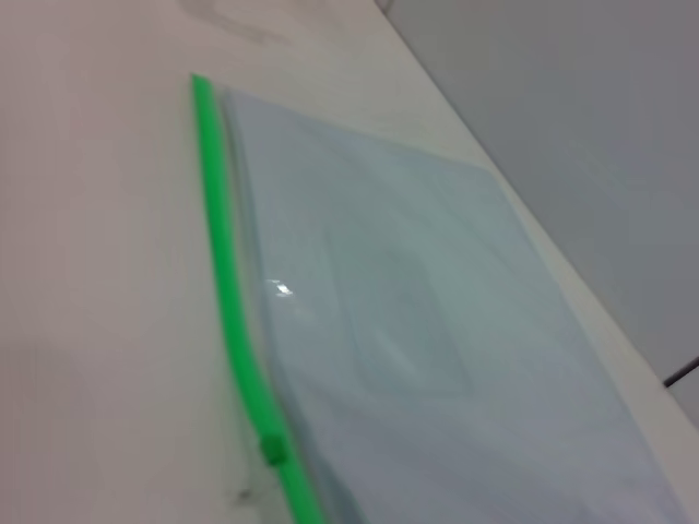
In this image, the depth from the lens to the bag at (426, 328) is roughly thirteen inches.
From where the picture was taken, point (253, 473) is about nine inches away.
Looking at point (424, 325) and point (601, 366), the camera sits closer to point (424, 325).
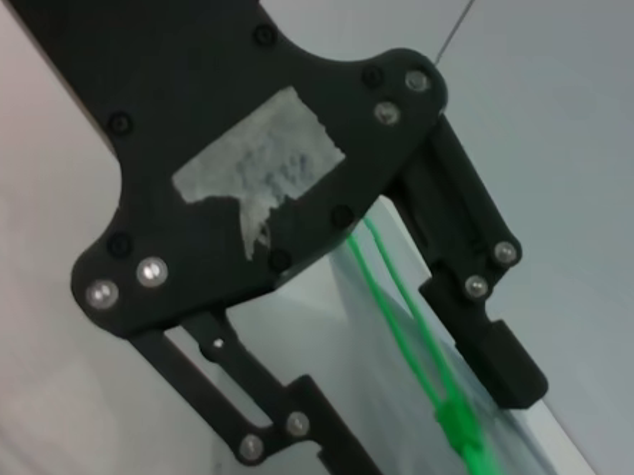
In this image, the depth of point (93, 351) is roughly fourteen inches.
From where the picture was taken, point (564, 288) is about nineteen inches away.
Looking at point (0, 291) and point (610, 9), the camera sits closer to point (0, 291).
